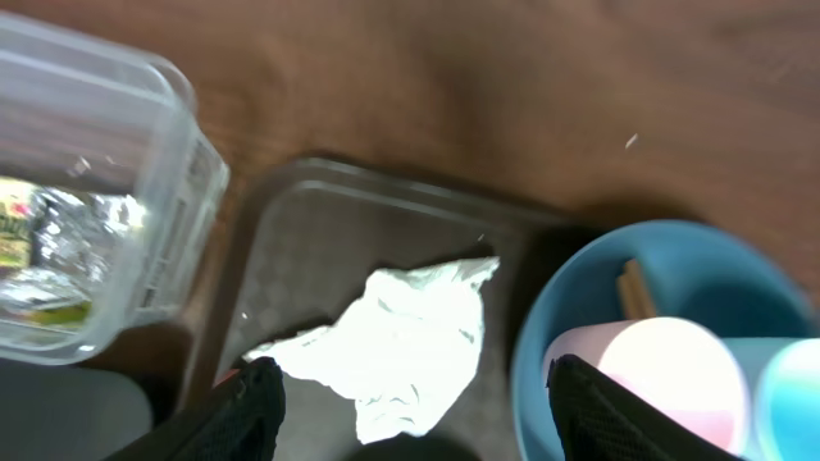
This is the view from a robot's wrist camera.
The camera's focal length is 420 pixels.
Is there more horizontal room between the light blue cup seen at (719, 287) and the left edge of the photo than between it and the right edge? Answer: yes
Would panning the wrist camera slightly right bring the light blue cup seen at (719, 287) nearer the image centre? Answer: yes
